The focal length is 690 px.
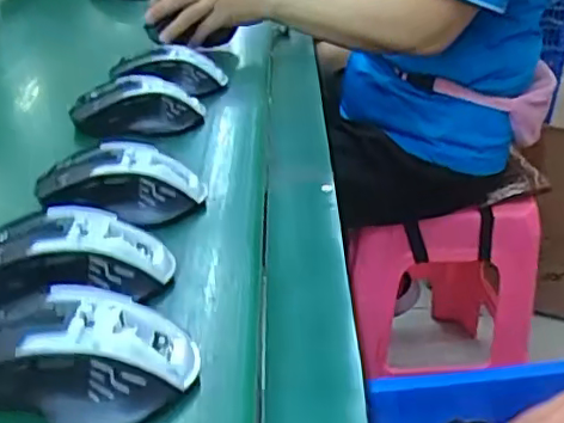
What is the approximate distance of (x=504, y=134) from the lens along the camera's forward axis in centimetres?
99.3

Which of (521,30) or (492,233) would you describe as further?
(492,233)

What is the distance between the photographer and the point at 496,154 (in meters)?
1.01

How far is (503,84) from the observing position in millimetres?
945

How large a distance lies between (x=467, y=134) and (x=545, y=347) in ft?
2.50

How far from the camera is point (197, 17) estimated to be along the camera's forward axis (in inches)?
33.72

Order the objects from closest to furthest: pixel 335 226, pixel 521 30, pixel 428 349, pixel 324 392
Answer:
pixel 324 392 < pixel 335 226 < pixel 521 30 < pixel 428 349

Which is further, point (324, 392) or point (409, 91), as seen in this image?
point (409, 91)

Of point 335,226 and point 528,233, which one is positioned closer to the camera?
point 335,226

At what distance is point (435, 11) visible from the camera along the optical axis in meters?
0.82

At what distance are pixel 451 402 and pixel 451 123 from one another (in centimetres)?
38.1

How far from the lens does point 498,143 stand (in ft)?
3.27

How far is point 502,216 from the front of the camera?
42.56 inches

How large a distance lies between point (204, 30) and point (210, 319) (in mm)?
572

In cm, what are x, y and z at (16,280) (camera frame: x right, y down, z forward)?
(-14.8, 3.8, 38.6)

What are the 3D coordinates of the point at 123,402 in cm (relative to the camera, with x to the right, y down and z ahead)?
(-7.3, 8.8, 31.9)

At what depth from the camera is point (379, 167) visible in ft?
3.18

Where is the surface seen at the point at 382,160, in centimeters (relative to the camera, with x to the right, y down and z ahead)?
(14.2, -7.1, 96.9)

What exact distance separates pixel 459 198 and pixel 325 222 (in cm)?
60.6

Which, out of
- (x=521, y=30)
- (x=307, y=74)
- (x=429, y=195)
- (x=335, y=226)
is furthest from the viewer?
(x=429, y=195)

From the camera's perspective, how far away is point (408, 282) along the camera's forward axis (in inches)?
46.83

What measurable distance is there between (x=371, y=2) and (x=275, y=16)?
117mm

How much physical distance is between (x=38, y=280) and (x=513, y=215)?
0.86 metres
